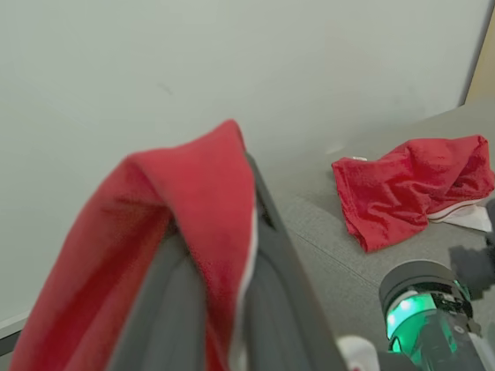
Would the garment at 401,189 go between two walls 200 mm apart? Yes.
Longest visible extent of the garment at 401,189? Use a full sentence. From one end to the other, the garment at 401,189 is roughly 193 mm.
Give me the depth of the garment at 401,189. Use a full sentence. The camera sees the garment at 401,189 at a depth of 550 mm.
